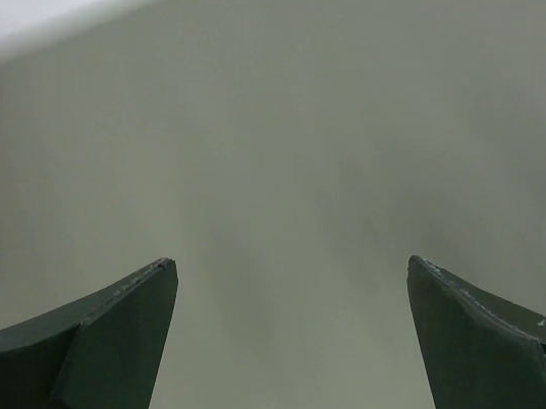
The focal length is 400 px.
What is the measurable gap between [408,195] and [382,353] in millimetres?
135

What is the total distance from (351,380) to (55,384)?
276mm

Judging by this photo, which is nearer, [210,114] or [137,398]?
[137,398]

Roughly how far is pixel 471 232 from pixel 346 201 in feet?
0.354

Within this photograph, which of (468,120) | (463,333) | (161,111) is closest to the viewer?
(463,333)

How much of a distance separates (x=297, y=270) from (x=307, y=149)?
0.111 metres

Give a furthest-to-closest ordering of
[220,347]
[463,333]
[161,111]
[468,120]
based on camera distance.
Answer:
[161,111]
[468,120]
[220,347]
[463,333]

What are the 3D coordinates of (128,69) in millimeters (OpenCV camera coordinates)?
(-145, -136, 408)

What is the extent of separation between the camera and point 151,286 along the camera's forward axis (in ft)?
0.408

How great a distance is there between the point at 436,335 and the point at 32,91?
446mm

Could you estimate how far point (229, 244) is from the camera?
1.144 feet

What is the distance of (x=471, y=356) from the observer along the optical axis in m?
0.093

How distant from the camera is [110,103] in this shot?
1.312 ft

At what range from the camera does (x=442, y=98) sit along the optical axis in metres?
0.366

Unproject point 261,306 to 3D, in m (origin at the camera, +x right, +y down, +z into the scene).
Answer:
(-0.010, 0.086, 0.331)

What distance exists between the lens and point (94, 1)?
437mm

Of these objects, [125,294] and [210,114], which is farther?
[210,114]

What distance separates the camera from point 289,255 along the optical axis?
0.340 m

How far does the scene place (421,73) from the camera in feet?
1.231

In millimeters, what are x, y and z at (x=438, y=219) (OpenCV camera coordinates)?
(142, 13, 335)

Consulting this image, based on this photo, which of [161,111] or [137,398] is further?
[161,111]

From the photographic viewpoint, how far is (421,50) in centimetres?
38.2

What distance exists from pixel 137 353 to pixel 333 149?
283mm
